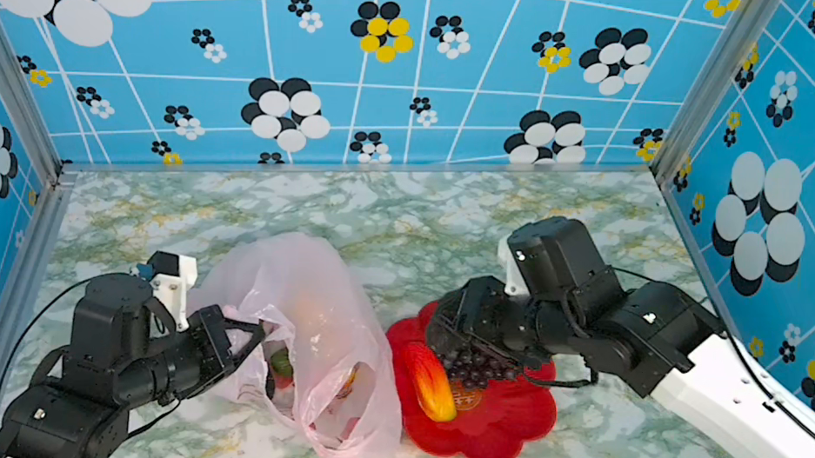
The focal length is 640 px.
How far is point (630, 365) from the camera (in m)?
0.498
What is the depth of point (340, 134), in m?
1.222
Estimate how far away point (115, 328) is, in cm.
53.0
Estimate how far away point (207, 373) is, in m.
0.625
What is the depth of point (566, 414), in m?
0.913
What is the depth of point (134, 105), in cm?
116.6
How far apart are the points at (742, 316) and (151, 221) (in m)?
1.017
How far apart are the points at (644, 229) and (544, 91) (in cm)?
30.1
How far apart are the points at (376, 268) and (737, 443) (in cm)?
66.1
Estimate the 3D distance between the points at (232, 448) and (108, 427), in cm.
41.4
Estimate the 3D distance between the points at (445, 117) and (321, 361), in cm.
57.6
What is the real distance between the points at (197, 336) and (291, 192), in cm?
59.4
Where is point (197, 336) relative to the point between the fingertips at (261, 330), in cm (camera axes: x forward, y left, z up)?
-8.7, 5.5, 0.8
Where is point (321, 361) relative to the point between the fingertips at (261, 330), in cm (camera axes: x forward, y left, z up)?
10.5, -6.8, -5.6
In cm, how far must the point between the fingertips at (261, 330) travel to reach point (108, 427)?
23.4
